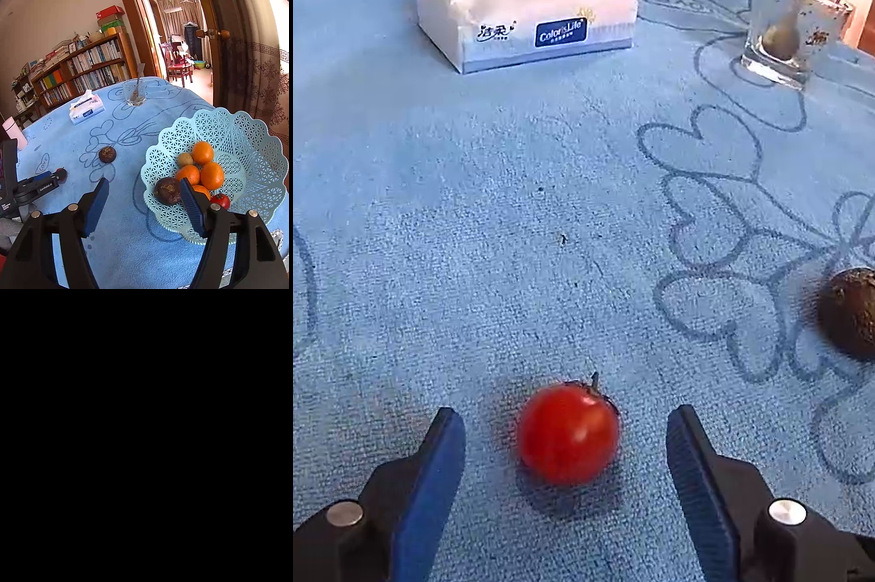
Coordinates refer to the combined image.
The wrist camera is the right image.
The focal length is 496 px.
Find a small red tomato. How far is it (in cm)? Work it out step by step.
Location: (568, 434)
Opposite edges: (514, 447), (620, 422)
Apparent size = sqrt((620 - 514)**2 + (447 - 422)**2) = 109 px
Physical size ~ 2.8 cm
Distance = focal length * physical size / apparent size = 496 * 2.8 / 109 = 12.7 cm
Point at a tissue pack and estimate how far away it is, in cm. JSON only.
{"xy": [527, 15], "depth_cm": 25.2}
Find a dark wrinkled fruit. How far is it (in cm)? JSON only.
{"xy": [864, 316], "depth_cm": 15.5}
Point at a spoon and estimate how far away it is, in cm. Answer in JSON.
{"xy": [792, 31], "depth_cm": 28.4}
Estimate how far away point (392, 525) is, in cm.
7.1
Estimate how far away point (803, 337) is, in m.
0.169
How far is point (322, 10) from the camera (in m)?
0.304
